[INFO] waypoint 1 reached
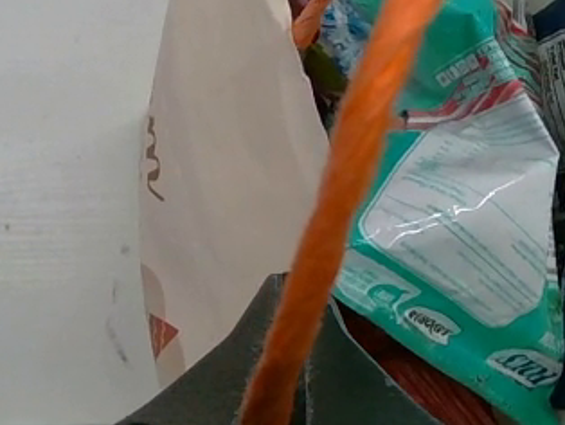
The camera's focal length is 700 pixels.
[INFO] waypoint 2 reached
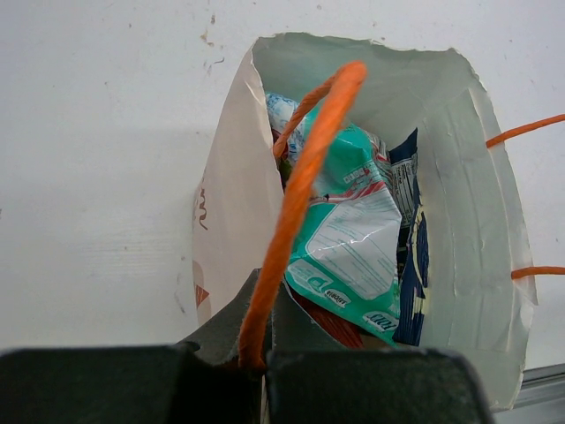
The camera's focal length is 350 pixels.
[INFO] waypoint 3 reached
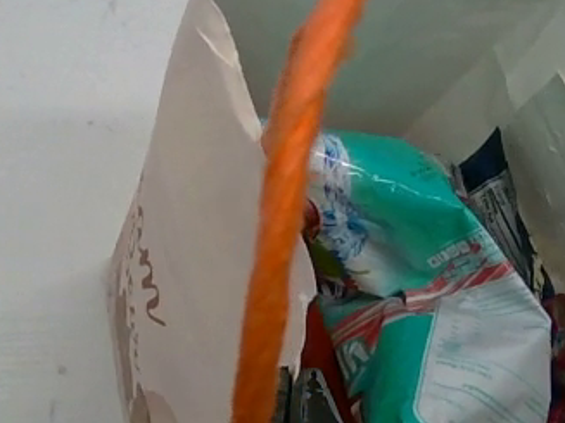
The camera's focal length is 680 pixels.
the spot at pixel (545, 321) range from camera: 17.4 cm
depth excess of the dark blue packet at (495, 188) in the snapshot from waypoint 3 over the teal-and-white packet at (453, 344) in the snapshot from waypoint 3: 7.3 cm
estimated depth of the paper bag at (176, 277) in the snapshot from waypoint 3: 19.2 cm
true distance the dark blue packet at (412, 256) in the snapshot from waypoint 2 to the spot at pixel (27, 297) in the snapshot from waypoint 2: 36.4 cm
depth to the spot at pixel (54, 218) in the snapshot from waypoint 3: 41.0 cm
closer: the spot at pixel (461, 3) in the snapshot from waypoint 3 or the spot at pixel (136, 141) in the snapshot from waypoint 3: the spot at pixel (461, 3) in the snapshot from waypoint 3
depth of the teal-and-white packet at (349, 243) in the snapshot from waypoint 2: 15.3 cm
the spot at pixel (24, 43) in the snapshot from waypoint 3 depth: 44.5 cm
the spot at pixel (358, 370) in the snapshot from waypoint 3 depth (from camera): 18.5 cm
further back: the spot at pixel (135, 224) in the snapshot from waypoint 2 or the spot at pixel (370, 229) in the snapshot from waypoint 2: the spot at pixel (135, 224) in the snapshot from waypoint 2
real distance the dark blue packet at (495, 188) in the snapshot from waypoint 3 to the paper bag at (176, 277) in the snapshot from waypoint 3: 12.4 cm
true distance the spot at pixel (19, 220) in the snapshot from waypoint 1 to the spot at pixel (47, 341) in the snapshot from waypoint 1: 6.5 cm
